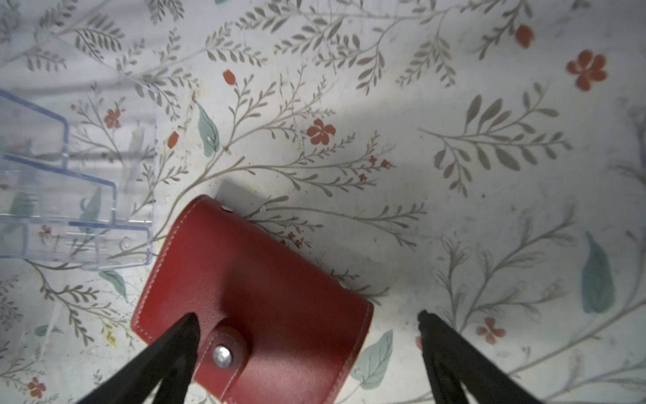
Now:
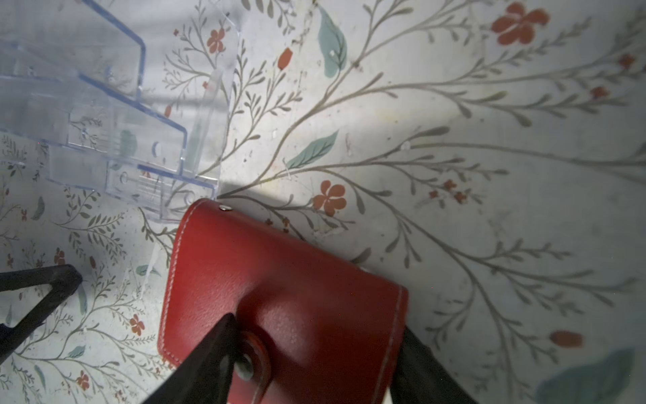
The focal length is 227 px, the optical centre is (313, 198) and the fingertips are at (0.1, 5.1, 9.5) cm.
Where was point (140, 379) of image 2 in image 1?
out of view
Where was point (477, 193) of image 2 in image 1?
[307, 240]
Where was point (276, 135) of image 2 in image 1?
[169, 199]
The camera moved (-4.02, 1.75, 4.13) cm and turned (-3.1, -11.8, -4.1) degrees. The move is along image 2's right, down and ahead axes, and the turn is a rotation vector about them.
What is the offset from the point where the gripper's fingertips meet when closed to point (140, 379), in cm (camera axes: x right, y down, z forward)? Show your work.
Same point in image 1: out of view, so can't triangulate
Depth ≈ 15.8 cm
Right of the camera ≈ -12.1 cm
Down from the camera ≈ 11.8 cm
From the fingertips = (right, down, depth) - fingertips = (-12.1, 11.8, 15.8) - (0.1, 5.1, 9.5) = (-12.2, 6.7, 6.3) cm
Would closing now pinch that exact spot? no
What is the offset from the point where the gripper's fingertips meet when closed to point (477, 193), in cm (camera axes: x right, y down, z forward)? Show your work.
Same point in image 1: (307, 240)
Lens distortion: small
Corrected for the turn = (307, 240) rotated by (3.1, 11.8, 4.1) degrees = (351, 229)
Disparity in x = 351 - 477 = -126 px
Pixels from centre = 351 - 313 = 38 px
Depth = (focal length · move right - pixels from centre · move ahead) / disparity = (227 · (-4.02) - 38 · 4.13) / (-126) = (-912.54 - 156.94) / (-126) = -1069.48 / (-126) = 8.5 cm
Right of the camera = (x - centre x) · depth / focal length = (477 - 313) · 8.5 / 227 = 6.1 cm
Down from the camera = (y - centre y) · depth / focal length = (193 - 198) · 8.5 / 227 = -0.2 cm
From the fingertips = (right, down, depth) - fingertips = (6.1, -0.2, 8.5) - (0.1, 5.1, 9.5) = (6.0, -5.3, -1.0) cm
Would closing now pinch that exact spot? no
